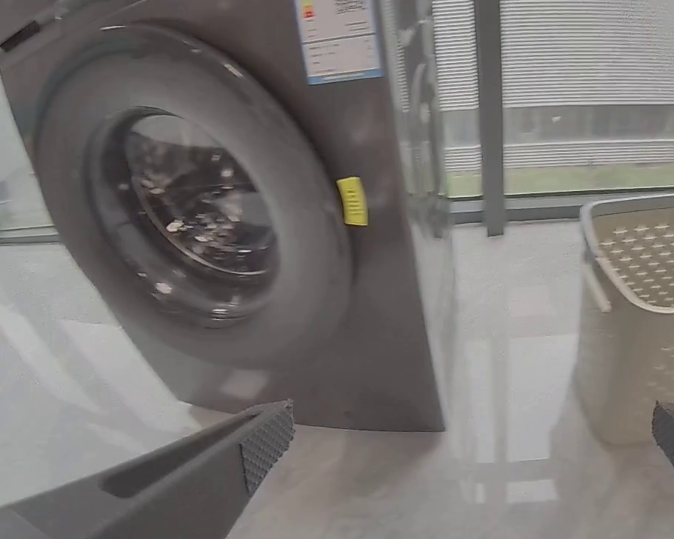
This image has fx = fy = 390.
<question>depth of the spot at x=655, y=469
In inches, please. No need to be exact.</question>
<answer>approx. 18in</answer>
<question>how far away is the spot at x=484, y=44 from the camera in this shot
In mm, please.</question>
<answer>approx. 766mm</answer>
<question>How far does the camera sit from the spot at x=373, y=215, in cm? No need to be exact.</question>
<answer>approx. 39cm</answer>
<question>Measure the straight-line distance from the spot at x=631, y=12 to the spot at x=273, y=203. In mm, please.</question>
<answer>approx. 989mm</answer>
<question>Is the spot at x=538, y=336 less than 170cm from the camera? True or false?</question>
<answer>true</answer>
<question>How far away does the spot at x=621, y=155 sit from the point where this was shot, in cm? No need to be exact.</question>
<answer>approx. 90cm</answer>
